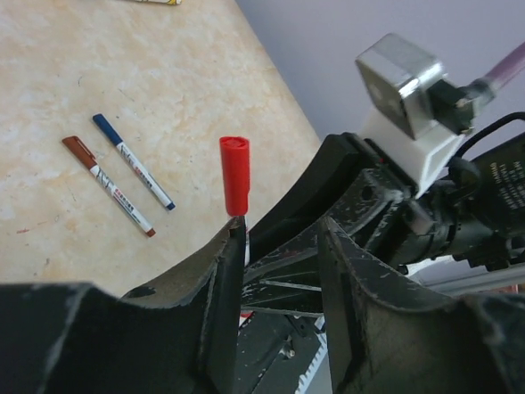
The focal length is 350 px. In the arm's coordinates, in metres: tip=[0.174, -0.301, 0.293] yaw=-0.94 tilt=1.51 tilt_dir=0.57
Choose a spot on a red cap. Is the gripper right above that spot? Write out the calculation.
Red cap: at (235, 160)
Where the gripper would land: (84, 328)
Gap right in the picture ≈ -0.027 m (measured parallel to the ground, though from here the point appears right of the landing spot)
Gap up in the picture ≈ 0.021 m
Picture right, in the arm's axes = (cos(yaw), sin(yaw)) = (cos(-0.94), sin(-0.94)) = (0.590, -0.808)
Picture up, in the arm's axes = (-sin(yaw), cos(yaw)) = (0.808, 0.590)
Move = gap right · picture right + gap up · picture up = -0.027 · (0.590, -0.808) + 0.021 · (0.808, 0.590) = (0.001, 0.034) m
Target = tip + move = (0.174, -0.301) + (0.001, 0.034) = (0.175, -0.267) m
Distance to move = √(0.001² + 0.034²) = 0.034 m
Lined up (within 0.02 m)? 0.034 ≥ 0.02, so no
